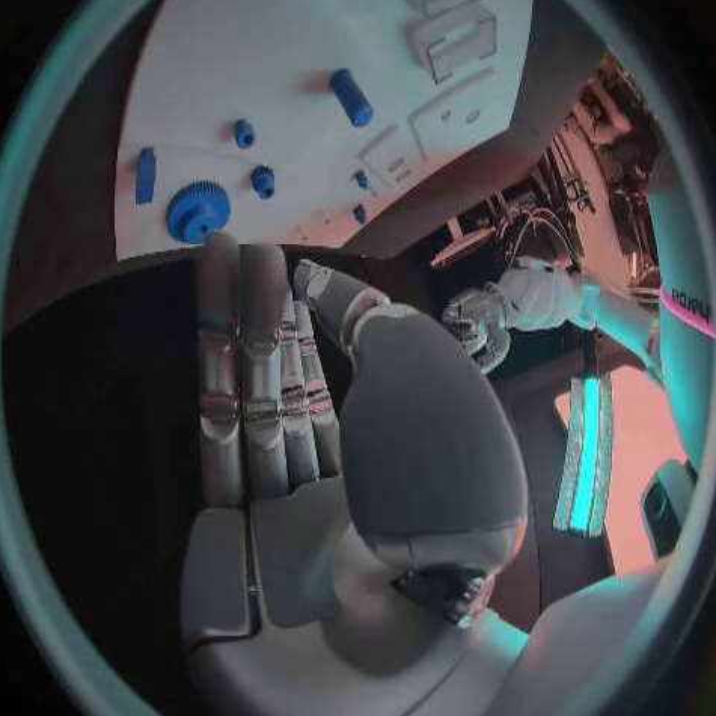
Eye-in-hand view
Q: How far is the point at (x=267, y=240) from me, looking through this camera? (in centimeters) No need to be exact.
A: 25 centimeters, roughly.
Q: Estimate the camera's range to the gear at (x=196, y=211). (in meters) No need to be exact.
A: That's 0.12 meters.
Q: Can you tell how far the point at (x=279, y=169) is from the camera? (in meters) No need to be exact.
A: Roughly 0.15 meters from the viewpoint.
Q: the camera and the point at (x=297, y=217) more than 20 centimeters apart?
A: Yes.
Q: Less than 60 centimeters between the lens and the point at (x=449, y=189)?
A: Yes.
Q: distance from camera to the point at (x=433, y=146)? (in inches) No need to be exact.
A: About 8 inches.
